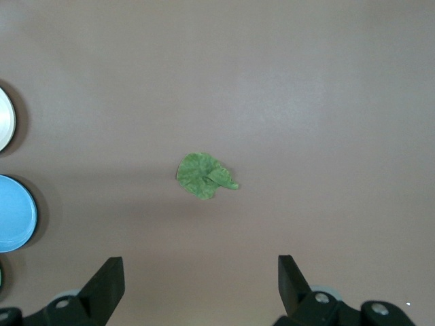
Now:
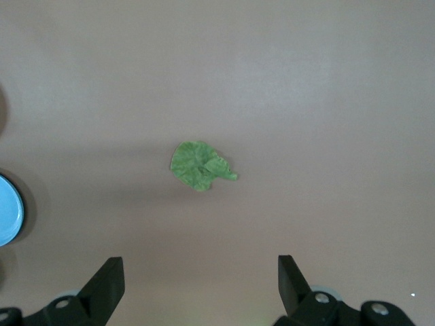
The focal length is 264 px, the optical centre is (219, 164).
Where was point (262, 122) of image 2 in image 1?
[262, 136]
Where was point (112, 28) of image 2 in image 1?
[128, 50]
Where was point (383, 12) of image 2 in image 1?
[368, 40]
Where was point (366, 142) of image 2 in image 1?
[357, 155]
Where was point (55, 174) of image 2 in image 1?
[68, 182]
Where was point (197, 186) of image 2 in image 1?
[201, 195]
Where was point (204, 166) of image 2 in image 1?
[208, 175]
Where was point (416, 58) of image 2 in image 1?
[399, 80]
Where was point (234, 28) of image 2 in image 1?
[236, 52]
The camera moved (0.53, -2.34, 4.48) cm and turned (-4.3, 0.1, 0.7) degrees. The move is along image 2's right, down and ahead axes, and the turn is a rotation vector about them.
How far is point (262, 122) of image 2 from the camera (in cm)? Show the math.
Match in image 1: (262, 136)
Lens distortion: small
Corrected for the turn = (262, 136) rotated by (4.3, -0.1, -0.7) degrees = (262, 115)
Shift in y = 115 - 122 = -7 px, too small to triangulate
Estimated depth ~ 56.6 cm
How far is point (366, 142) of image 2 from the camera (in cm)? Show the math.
Match in image 1: (357, 155)
Lens distortion: small
Corrected for the turn = (357, 155) rotated by (4.3, -0.1, -0.7) degrees = (357, 133)
Shift in x = 357 - 366 = -9 px, too small to triangulate
Estimated depth ~ 56.5 cm
